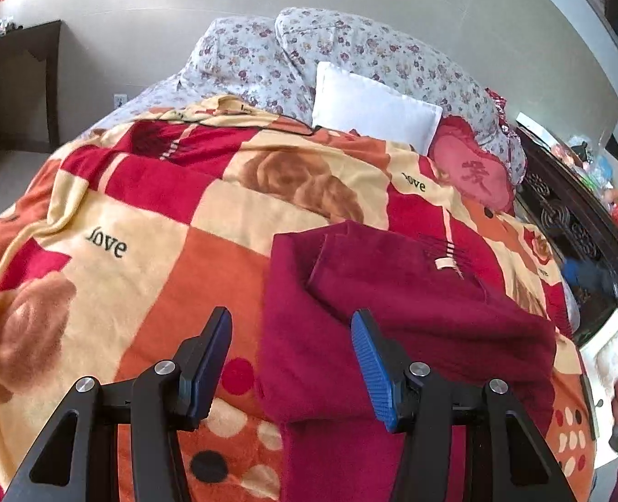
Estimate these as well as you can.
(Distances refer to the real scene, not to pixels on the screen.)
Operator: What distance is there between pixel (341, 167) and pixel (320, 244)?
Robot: approx. 19.2cm
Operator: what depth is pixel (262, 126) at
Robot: approx. 43.3cm
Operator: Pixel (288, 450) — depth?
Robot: approx. 17.2cm
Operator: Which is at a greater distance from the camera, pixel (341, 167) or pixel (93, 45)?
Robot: pixel (93, 45)
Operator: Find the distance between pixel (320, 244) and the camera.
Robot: approx. 27.1cm
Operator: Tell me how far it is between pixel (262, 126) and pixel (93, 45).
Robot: approx. 127.3cm
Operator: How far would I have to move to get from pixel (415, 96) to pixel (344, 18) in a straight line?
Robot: approx. 34.6cm
